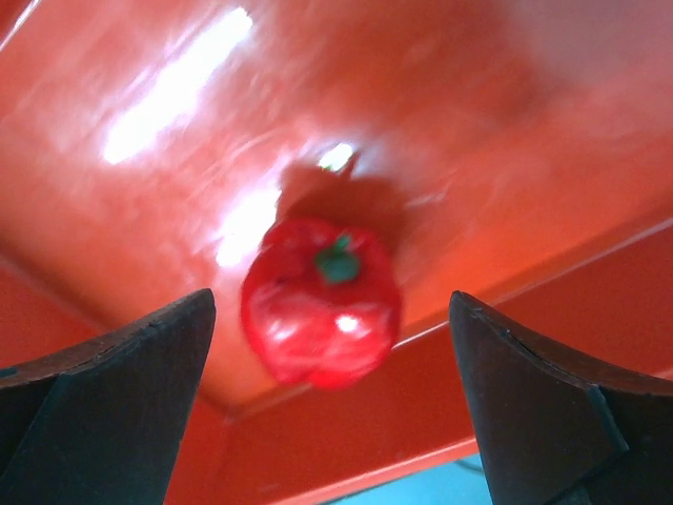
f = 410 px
what is distance of point [90, 197] to the camera
1) 0.13 metres 2) 0.22 metres
2) 0.22 metres
How far away from the viewer does point [217, 380] sit?
1) 0.16 metres 2) 0.30 metres
2) 0.30 metres
Is the camera closer to point [393, 181] than to point [176, 320]?
1) No 2) Yes
1) No
Could you estimate how far point [516, 136] is from the camera?
1) 0.39 metres 2) 0.19 metres
2) 0.19 metres
How far off is point [279, 390] from whoever took this picture?
1) 0.16 metres 2) 0.30 metres 3) 0.09 metres 4) 0.05 metres
2) 0.30 metres
what depth is point [615, 84] at
1) 0.11 metres 2) 0.04 metres 3) 0.07 metres 4) 0.17 metres
4) 0.17 metres
Length of the straight line joining point [516, 136] and point [90, 197]?
1) 0.05 metres 2) 0.22 metres 3) 0.10 metres 4) 0.02 metres
2) 0.22 metres
Point [615, 84] is how far from point [176, 320]?
1) 0.10 metres 2) 0.37 metres 3) 0.20 metres 4) 0.72 metres
3) 0.20 metres
